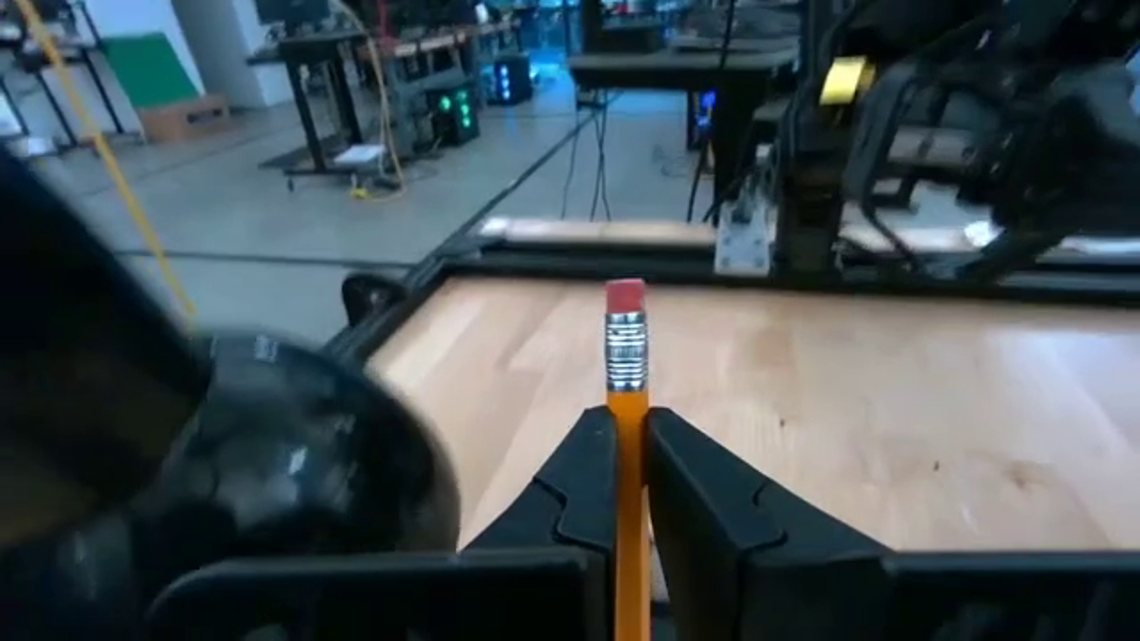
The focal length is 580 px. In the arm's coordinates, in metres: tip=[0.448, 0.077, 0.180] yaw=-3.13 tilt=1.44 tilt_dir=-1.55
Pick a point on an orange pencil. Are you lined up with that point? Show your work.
Orange pencil: pixel (626, 385)
Where the gripper would land if lowered vertically: (627, 426)
Offset right in the image ≈ 0.000 m
Offset up in the image ≈ -0.001 m
Image right, in the arm's axes = (cos(yaw), sin(yaw)) = (cos(-3.13), sin(-3.13)) = (-1.000, -0.012)
Image up, in the arm's axes = (-sin(yaw), cos(yaw)) = (0.012, -1.000)
Move = offset right · image right + offset up · image up = 0.000 · (-1.000, -0.012) + (-0.001) · (0.012, -1.000) = (0.000, 0.001) m
Goal = tip + move = (0.448, 0.077) + (0.000, 0.001) = (0.448, 0.078) m
Length of the move = √(0.000² + 0.001²) = 0.001 m
Lined up (within 0.02 m)? 0.001 < 0.02, so yes
